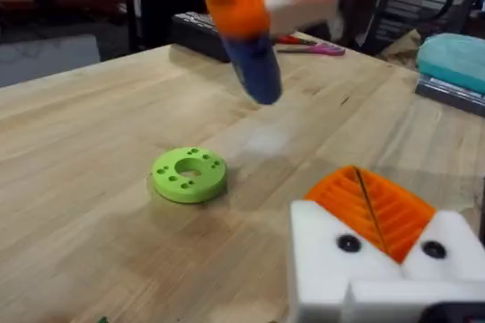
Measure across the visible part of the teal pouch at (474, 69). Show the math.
Actual size ≈ 11.4 cm
Edges: (468, 88), (484, 41)
Apparent size = sqrt((484 - 468)^2 + (88 - 41)^2) = 50 px
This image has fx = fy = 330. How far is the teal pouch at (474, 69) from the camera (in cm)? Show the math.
Distance from the camera = focal length * actual size / apparent size = 330 * 11.4 / 50 = 75.2 cm
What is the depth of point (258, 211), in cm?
38.7
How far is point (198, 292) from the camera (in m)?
0.30
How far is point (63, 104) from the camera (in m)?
0.50
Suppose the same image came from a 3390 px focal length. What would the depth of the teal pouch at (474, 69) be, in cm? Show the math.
Distance from the camera = focal length * actual size / apparent size = 3390 * 11.4 / 50 = 772.9 cm
